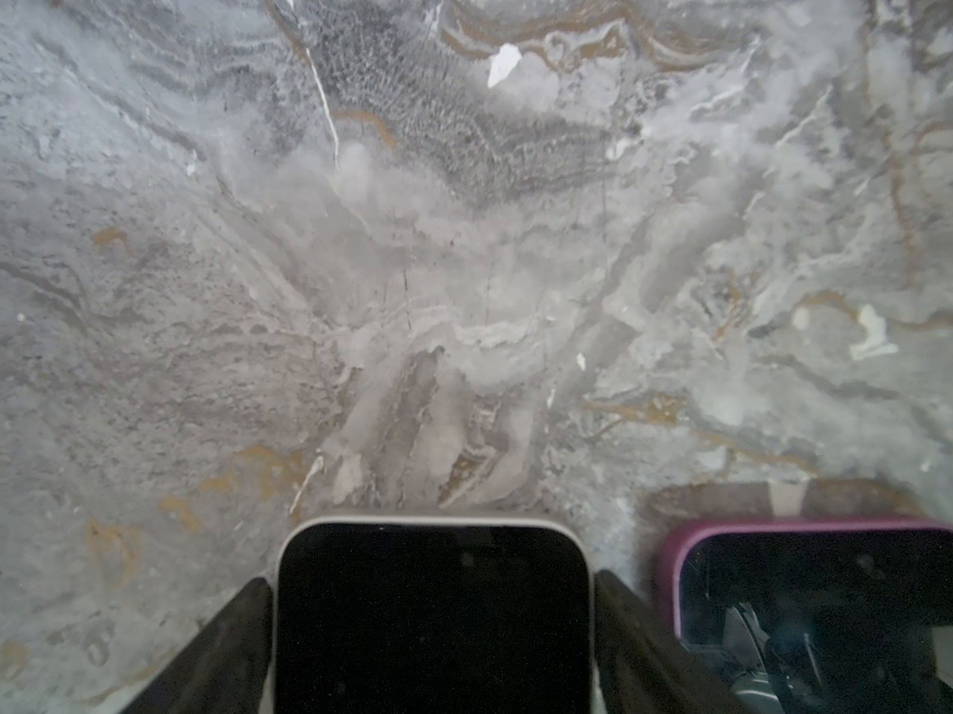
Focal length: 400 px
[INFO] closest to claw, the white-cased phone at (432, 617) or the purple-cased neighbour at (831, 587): white-cased phone
